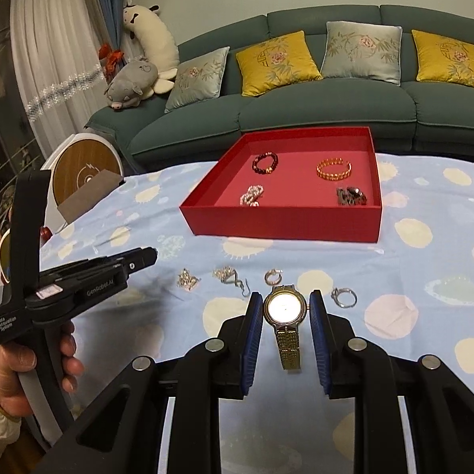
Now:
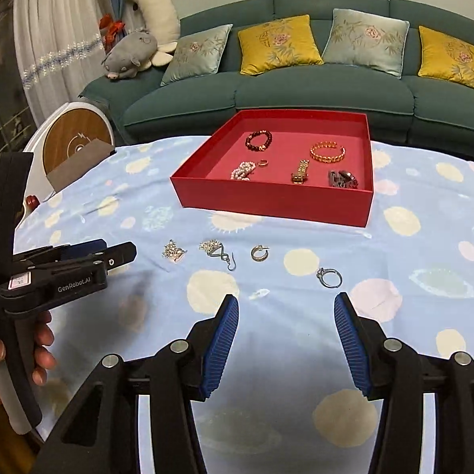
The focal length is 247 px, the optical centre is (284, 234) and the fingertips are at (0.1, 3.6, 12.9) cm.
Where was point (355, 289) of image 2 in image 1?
[371, 306]
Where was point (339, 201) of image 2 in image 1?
[349, 219]
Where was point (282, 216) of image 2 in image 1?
[293, 238]
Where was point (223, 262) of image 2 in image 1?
[238, 289]
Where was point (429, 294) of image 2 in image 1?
[446, 304]
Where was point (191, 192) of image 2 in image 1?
[201, 219]
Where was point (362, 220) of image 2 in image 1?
[373, 236]
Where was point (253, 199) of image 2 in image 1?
[264, 223]
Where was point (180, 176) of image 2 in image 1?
[189, 205]
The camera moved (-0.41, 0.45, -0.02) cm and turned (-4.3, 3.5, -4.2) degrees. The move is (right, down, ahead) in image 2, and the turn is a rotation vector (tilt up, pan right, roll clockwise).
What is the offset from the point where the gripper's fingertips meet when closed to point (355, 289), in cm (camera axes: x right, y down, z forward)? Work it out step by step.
Same point in image 1: (371, 306)
Lens distortion: small
Without the rotation = (371, 306) rotated by (4.3, -3.5, 4.2) degrees = (348, 291)
Disparity in x = 348 - 355 = -7 px, too small to triangulate
Estimated depth ≈ 21.1 cm
Right of the camera ≈ 6.4 cm
Down from the camera ≈ 5.0 cm
From the fingertips = (right, down, depth) - fingertips = (6.4, 5.0, 21.1) - (0.1, 3.6, 12.9) = (6.3, 1.4, 8.2) cm
Would closing now pinch that exact spot? no
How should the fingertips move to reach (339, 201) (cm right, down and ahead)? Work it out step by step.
Same point in image 1: (349, 219)
Lens distortion: small
Without the rotation = (349, 219) rotated by (4.3, -3.5, 4.2) degrees = (335, 205)
Disparity in x = 335 - 339 = -4 px, too small to triangulate
Estimated depth ≈ 24.4 cm
Right of the camera ≈ 5.6 cm
Down from the camera ≈ -3.3 cm
From the fingertips = (right, down, depth) - fingertips = (5.6, -3.3, 24.4) - (0.1, 3.6, 12.9) = (5.5, -6.9, 11.5) cm
Would closing now pinch that exact spot? no
